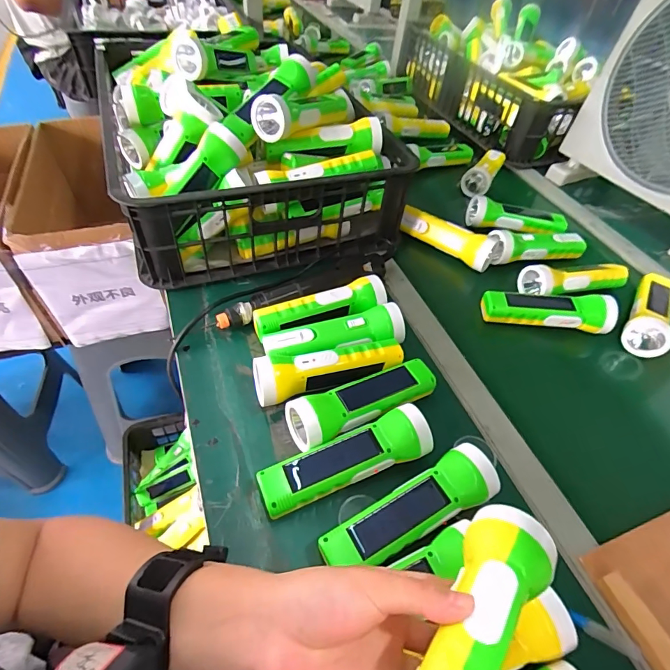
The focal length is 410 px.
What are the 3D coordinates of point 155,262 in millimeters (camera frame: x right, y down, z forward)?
(-234, -94, 539)

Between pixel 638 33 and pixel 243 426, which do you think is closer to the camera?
pixel 243 426

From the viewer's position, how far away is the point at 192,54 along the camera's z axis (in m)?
0.618

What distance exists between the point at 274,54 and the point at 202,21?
52.8 cm

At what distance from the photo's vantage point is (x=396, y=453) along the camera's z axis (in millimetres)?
406

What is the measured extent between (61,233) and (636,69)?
1011 mm

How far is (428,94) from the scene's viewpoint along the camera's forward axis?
1.131 meters

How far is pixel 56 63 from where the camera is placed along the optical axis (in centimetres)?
135.5

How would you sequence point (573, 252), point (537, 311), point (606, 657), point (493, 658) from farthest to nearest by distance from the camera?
point (573, 252) → point (537, 311) → point (606, 657) → point (493, 658)

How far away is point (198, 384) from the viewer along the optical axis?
48.3 centimetres

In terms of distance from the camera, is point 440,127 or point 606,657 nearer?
point 606,657

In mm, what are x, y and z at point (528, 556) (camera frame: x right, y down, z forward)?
(114, 131, 245)

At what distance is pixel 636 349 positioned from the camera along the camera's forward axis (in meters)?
0.569

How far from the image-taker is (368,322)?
1.662 ft

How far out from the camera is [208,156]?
506 millimetres

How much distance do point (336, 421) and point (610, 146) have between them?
2.683 ft

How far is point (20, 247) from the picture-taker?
62.5 centimetres

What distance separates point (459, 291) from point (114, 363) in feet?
2.423

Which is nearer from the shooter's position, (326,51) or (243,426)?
(243,426)

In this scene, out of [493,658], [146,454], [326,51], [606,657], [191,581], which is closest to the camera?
[493,658]

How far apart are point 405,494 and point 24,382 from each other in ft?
4.430

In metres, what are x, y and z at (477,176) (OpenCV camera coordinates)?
(0.284, -0.315, 0.825)
